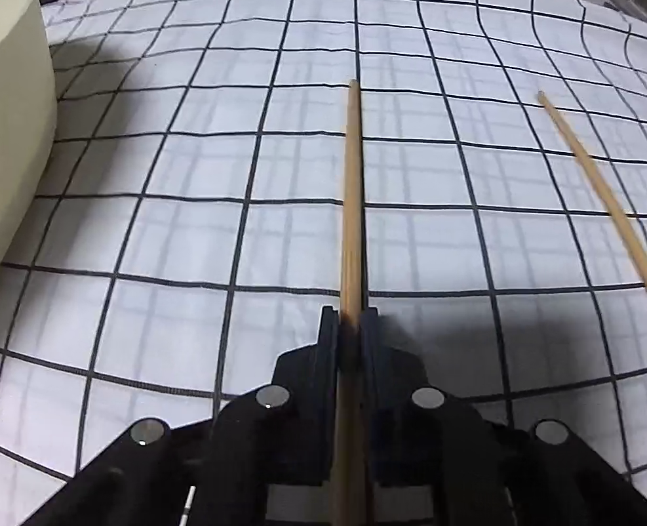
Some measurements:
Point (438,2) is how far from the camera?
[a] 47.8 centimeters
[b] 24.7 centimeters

b

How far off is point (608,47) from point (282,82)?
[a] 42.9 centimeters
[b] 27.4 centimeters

b

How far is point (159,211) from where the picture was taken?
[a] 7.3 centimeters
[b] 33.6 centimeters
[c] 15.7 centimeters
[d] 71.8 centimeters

c

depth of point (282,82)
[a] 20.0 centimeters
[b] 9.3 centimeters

a

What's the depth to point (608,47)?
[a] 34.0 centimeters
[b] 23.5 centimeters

b

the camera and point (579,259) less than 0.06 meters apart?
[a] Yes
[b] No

b

